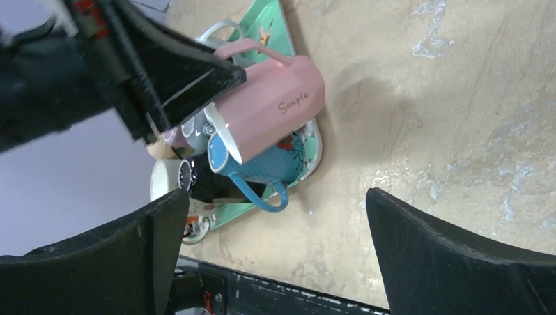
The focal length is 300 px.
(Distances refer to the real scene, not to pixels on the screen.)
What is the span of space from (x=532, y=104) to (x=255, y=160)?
10.16 inches

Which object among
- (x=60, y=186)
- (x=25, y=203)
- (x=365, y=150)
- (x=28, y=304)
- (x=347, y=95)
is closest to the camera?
(x=28, y=304)

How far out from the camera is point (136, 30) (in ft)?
0.597

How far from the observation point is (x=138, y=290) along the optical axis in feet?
0.318

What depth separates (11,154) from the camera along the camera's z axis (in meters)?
0.677

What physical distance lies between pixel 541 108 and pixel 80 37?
29.6 cm

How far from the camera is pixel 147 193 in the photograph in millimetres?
837

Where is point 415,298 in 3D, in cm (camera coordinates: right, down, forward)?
(4.4, 4.5, 9.5)

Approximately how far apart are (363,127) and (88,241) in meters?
0.293

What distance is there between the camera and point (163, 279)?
0.383ft

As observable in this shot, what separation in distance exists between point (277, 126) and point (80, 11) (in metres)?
0.169

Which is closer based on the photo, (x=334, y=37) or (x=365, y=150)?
(x=365, y=150)

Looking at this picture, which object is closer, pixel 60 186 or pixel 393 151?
pixel 393 151

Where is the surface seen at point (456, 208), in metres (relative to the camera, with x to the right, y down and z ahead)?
(0.151, 0.043, 0.252)

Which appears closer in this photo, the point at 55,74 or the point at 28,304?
the point at 28,304

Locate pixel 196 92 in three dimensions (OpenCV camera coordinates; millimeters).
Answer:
(-63, -51, 237)

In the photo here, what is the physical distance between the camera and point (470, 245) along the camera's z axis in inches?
3.01

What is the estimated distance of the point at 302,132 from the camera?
402 mm

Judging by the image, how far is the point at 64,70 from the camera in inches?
6.76

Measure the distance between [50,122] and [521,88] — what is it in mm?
320

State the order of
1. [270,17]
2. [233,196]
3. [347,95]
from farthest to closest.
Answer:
[270,17] > [233,196] > [347,95]

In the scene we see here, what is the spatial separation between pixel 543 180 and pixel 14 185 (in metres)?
0.903

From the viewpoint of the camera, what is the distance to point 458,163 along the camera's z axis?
9.93 inches
